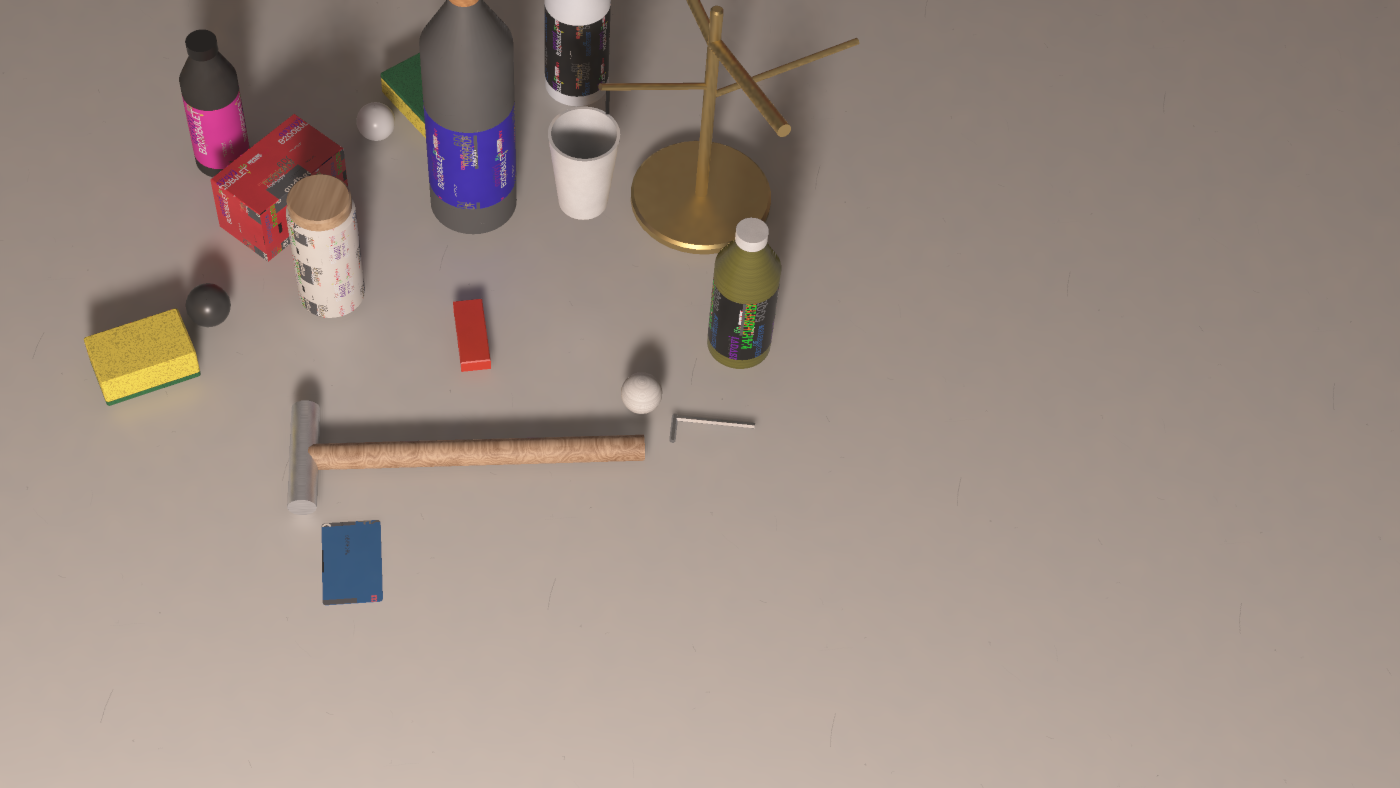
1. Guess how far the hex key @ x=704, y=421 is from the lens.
Relative to the camera, the hex key @ x=704, y=421 sits at a depth of 2.10 m.
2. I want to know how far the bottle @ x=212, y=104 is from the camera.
Relative to the camera, the bottle @ x=212, y=104 sits at a depth of 2.15 m.
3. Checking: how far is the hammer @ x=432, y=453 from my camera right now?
From the viewpoint of this photo, the hammer @ x=432, y=453 is 2.04 m away.
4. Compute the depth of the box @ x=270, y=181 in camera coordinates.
In camera coordinates, the box @ x=270, y=181 has a depth of 2.15 m.
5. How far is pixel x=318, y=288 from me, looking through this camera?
From where the picture was taken, pixel x=318, y=288 is about 2.10 m away.
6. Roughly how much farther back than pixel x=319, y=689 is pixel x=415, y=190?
Subtracting the depth of pixel x=319, y=689 from that of pixel x=415, y=190 gives 0.32 m.
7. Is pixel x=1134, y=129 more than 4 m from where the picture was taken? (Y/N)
N
